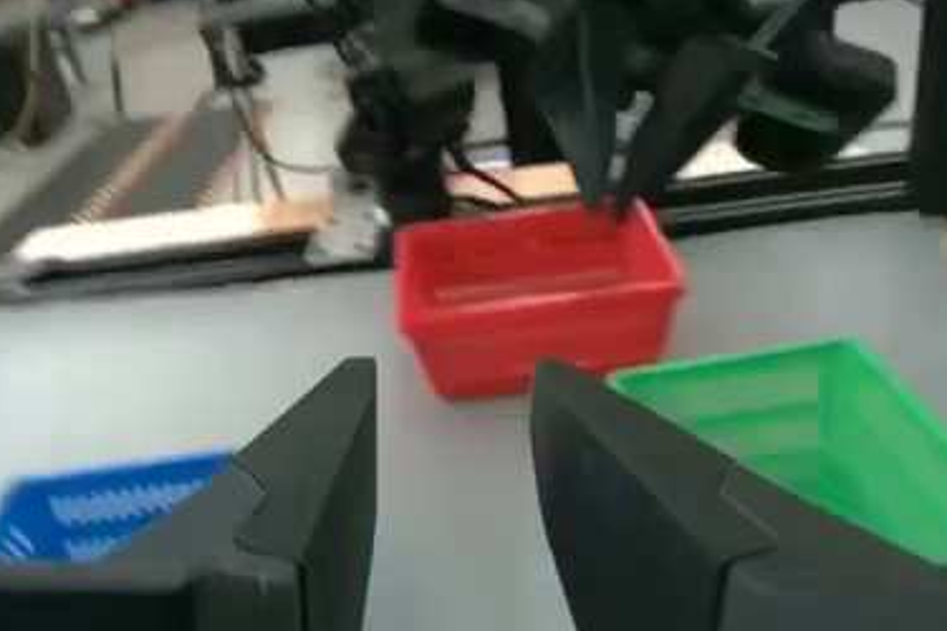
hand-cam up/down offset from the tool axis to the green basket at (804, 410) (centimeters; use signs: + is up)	-14.0
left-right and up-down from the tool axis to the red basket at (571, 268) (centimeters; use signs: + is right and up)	+11.3, -13.8
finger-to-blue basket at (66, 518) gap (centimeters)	33.1
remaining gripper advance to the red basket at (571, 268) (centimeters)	40.2
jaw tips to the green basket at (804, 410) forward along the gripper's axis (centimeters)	22.8
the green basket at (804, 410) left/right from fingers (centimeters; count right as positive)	+18.2
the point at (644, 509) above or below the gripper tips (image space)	below
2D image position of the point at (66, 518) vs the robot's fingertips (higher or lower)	lower
